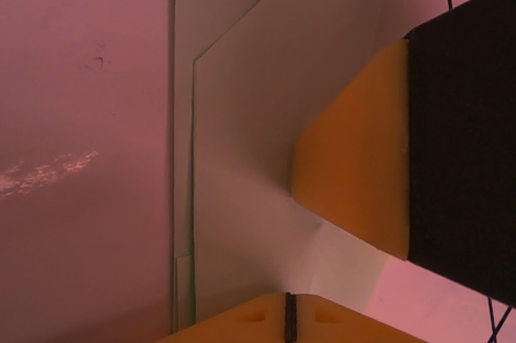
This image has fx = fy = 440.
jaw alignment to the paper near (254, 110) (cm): left by 0.9, up by 3.6
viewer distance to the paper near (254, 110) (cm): 10.4
